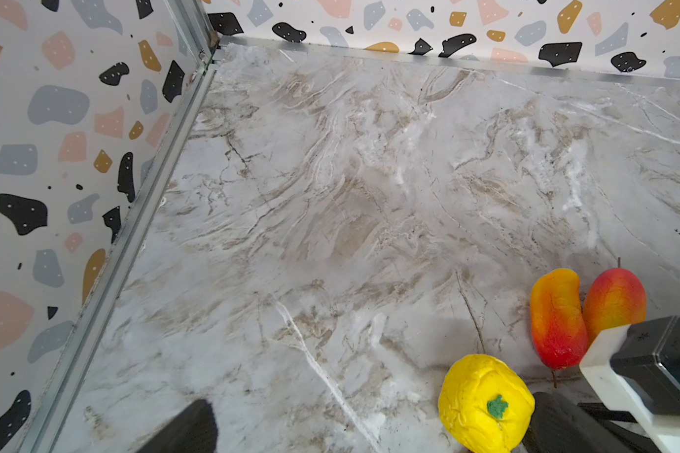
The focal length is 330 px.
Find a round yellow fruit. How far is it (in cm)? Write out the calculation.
Location: (485, 401)
Edges: (455, 438), (514, 372)
Size in the image = sqrt((514 - 455)**2 + (438 - 372)**2) = 89 px
Actual size ~ 6.1 cm
Depth = focal length * actual size / size in the image = 330 * 6.1 / 89 = 22.6 cm
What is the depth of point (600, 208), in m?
0.38
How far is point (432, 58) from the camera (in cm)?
50.0
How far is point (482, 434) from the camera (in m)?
0.23
